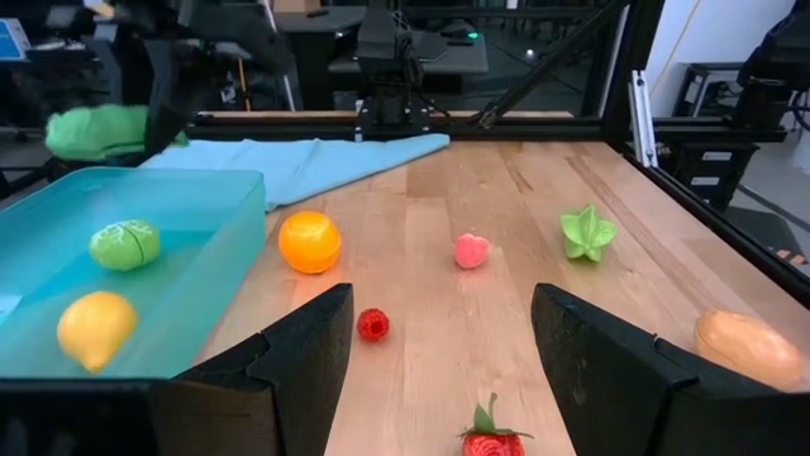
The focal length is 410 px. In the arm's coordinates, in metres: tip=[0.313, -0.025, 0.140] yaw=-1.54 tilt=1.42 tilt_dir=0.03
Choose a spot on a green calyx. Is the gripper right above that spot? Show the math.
Green calyx: pixel (485, 428)
Where the gripper would land: below the picture
Offset right in the picture: about 0.032 m
Offset up in the picture: about 0.053 m
Picture right, in the arm's axes = (cos(yaw), sin(yaw)) = (cos(-1.54), sin(-1.54)) = (0.031, -1.000)
Picture up, in the arm's axes = (-sin(yaw), cos(yaw)) = (1.000, 0.031)
Move = offset right * picture right + offset up * picture up = 0.032 * (0.031, -1.000) + 0.053 * (1.000, 0.031) = (0.054, -0.030) m
Goal = tip + move = (0.313, -0.025) + (0.054, -0.030) = (0.367, -0.055) m
Distance to move = sqrt(0.054^2 + (-0.030)^2) = 0.062 m
Lined up (within 0.02 m)? 0.062 >= 0.02, so no
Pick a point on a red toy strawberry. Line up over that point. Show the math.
Red toy strawberry: pixel (372, 321)
Where the gripper would land: below the picture
Offset right in the picture: about -0.035 m
Offset up in the picture: about 0.141 m
Picture right, in the arm's axes = (cos(yaw), sin(yaw)) = (cos(-1.54), sin(-1.54)) = (0.031, -1.000)
Picture up, in the arm's axes = (-sin(yaw), cos(yaw)) = (1.000, 0.031)
Move = offset right * picture right + offset up * picture up = -0.035 * (0.031, -1.000) + 0.141 * (1.000, 0.031) = (0.140, 0.039) m
Goal = tip + move = (0.313, -0.025) + (0.140, 0.039) = (0.453, 0.014) m
Distance to move = sqrt(0.140^2 + 0.039^2) = 0.145 m
Already lined up (within 0.02 m)? 0.145 >= 0.02, so no
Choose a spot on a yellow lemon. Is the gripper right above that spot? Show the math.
Yellow lemon: pixel (99, 318)
Where the gripper would land: below the picture
Offset right in the picture: about -0.210 m
Offset up in the picture: about 0.117 m
Picture right, in the arm's axes = (cos(yaw), sin(yaw)) = (cos(-1.54), sin(-1.54)) = (0.031, -1.000)
Picture up, in the arm's axes = (-sin(yaw), cos(yaw)) = (1.000, 0.031)
Move = offset right * picture right + offset up * picture up = -0.210 * (0.031, -1.000) + 0.117 * (1.000, 0.031) = (0.110, 0.214) m
Goal = tip + move = (0.313, -0.025) + (0.110, 0.214) = (0.423, 0.189) m
Distance to move = sqrt(0.110^2 + 0.214^2) = 0.241 m
Lined up (within 0.02 m)? 0.241 >= 0.02, so no
